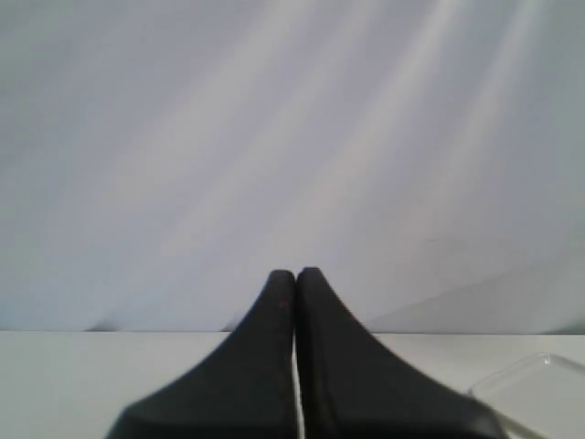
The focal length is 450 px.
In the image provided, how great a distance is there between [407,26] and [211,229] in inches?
14.80

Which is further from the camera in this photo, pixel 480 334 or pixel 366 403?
pixel 480 334

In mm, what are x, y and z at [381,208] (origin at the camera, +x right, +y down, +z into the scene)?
(129, 14, 639)

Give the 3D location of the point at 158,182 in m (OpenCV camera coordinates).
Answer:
(-0.183, -0.023, 0.623)

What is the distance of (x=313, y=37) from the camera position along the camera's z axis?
57.6 cm

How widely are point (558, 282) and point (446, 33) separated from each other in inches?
15.75

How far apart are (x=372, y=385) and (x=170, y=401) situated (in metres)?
0.029

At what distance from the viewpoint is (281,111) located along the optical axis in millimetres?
600

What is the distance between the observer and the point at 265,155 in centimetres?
61.5

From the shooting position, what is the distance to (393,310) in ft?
2.238

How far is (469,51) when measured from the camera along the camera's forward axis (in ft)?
1.920

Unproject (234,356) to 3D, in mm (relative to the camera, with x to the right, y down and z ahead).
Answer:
(-10, 27, 77)

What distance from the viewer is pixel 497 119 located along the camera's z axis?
0.609 meters

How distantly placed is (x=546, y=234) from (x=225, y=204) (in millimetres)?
462

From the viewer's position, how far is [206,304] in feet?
2.213

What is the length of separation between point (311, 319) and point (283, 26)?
1.764 ft

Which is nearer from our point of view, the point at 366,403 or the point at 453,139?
the point at 366,403

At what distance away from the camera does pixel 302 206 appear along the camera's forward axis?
0.635m

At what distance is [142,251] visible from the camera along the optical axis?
25.55 inches

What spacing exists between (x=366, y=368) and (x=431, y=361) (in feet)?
1.968
